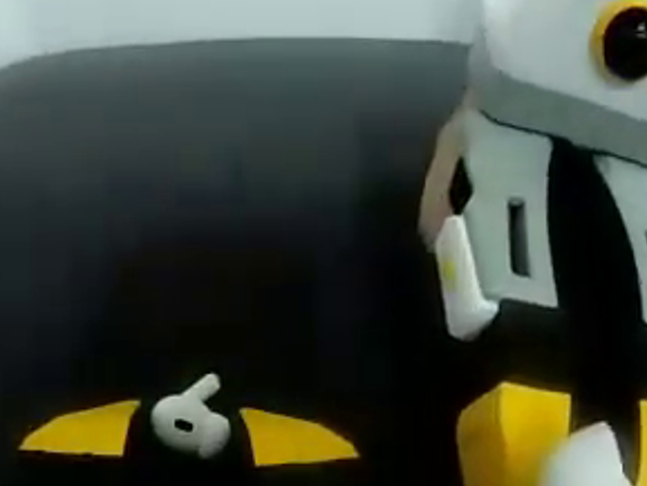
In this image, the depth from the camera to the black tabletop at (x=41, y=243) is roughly 197 mm.
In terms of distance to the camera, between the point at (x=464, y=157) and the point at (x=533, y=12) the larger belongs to the point at (x=464, y=157).
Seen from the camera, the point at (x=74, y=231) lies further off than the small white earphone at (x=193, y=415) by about 90 mm.
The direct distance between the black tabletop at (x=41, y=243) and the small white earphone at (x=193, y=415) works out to 137 mm.
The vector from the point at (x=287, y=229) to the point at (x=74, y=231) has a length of 102 mm.
